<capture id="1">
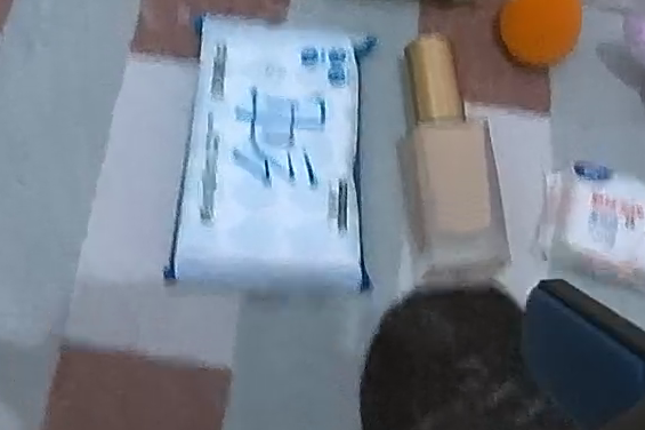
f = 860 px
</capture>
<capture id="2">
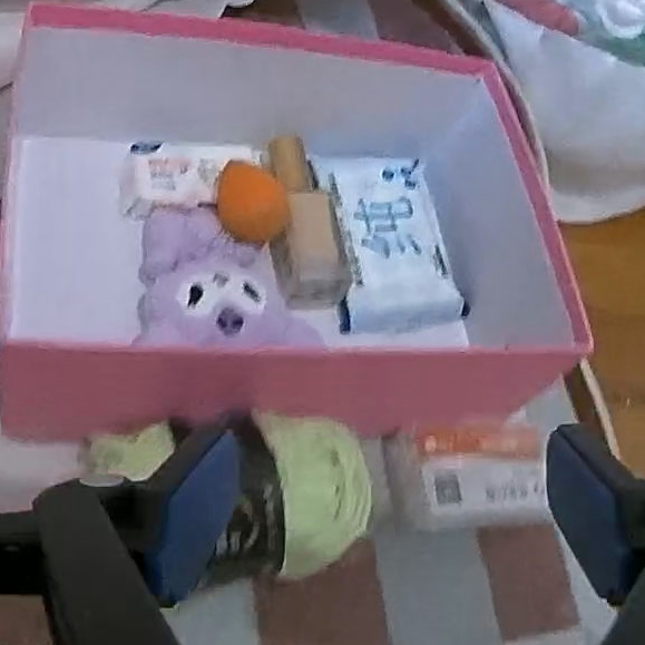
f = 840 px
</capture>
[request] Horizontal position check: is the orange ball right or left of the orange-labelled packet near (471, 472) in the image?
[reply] left
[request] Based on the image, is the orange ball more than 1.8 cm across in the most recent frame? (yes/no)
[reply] yes
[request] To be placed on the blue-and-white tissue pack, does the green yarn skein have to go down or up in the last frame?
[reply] up
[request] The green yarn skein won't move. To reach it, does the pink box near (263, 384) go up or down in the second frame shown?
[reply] down
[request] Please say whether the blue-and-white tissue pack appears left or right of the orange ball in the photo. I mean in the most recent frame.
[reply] right
